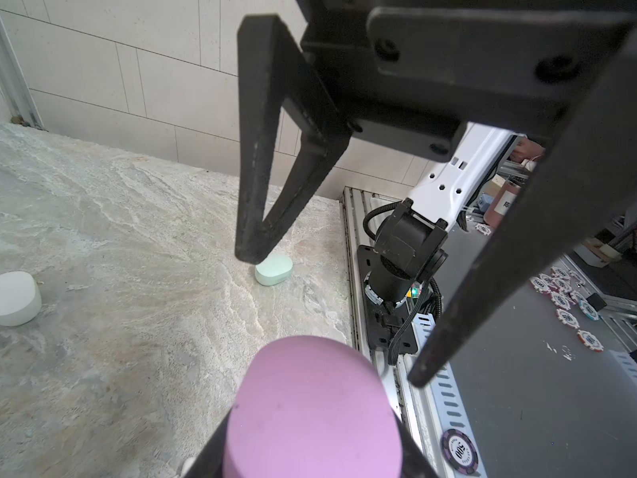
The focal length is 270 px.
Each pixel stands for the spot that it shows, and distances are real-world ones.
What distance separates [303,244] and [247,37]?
0.409 meters

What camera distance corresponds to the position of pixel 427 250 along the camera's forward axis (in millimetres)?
340

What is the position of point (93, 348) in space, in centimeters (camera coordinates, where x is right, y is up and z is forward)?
(-24.8, -11.3, 27.9)

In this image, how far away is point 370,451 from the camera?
0.198 feet

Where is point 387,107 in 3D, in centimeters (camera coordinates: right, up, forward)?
(2.8, 5.0, 11.4)

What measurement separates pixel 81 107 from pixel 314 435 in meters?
0.796

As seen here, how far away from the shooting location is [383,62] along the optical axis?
80 mm

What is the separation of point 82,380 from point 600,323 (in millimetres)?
842

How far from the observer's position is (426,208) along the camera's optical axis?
1.125 ft

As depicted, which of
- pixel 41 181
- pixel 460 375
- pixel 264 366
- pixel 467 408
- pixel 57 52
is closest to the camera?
pixel 264 366

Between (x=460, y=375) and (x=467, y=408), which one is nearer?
(x=467, y=408)

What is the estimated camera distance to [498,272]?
60mm

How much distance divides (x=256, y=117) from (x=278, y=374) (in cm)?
7.8

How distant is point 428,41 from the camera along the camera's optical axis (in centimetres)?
6.8

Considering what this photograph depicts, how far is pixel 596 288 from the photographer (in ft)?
2.063

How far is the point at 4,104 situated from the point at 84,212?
1.205 feet

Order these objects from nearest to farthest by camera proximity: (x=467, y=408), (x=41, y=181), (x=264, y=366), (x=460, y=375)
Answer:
(x=264, y=366)
(x=467, y=408)
(x=460, y=375)
(x=41, y=181)

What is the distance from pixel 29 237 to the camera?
14.06 inches

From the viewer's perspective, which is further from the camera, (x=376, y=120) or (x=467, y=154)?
(x=467, y=154)

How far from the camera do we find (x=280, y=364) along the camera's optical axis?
8.3cm

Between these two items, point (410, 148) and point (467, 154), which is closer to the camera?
point (410, 148)

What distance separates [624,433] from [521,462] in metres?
0.197

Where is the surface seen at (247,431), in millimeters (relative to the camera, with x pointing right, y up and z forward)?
(-17, -43, 61)
